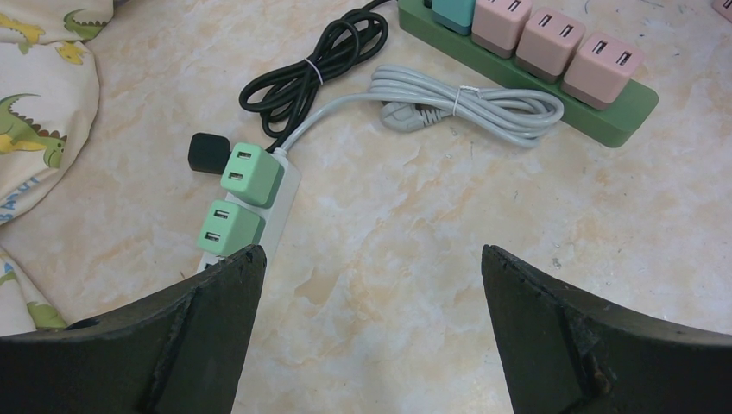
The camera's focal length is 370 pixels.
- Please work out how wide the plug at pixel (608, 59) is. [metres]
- Roughly 0.041 m.
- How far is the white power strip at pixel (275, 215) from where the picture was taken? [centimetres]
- Roughly 33.1 cm from the viewpoint.
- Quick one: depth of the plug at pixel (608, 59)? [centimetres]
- Roughly 26.0 cm from the viewpoint.
